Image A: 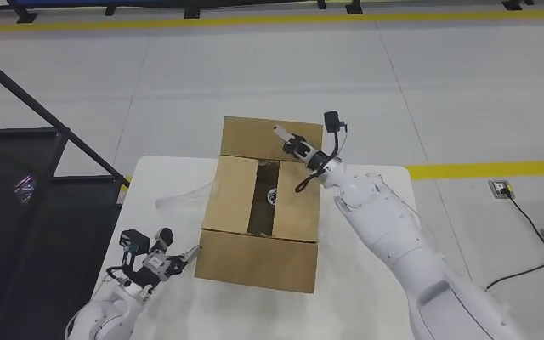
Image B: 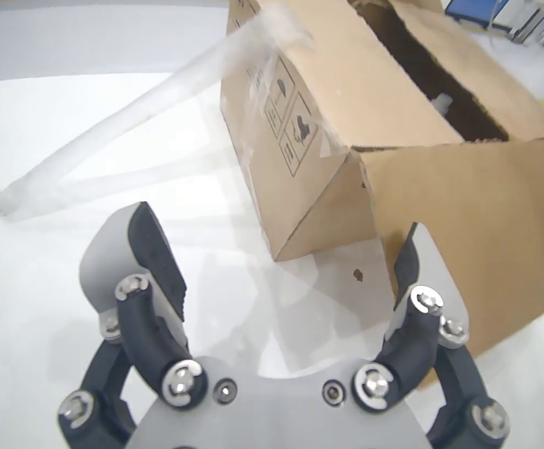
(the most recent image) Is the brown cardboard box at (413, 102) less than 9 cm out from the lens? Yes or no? no
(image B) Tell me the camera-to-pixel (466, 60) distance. approx. 26 cm
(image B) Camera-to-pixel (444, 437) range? approx. 6 cm
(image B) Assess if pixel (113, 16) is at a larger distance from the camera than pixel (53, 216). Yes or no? yes
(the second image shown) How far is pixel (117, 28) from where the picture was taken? approx. 135 cm
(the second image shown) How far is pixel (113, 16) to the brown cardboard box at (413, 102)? approx. 193 cm
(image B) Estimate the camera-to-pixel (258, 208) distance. approx. 27 cm
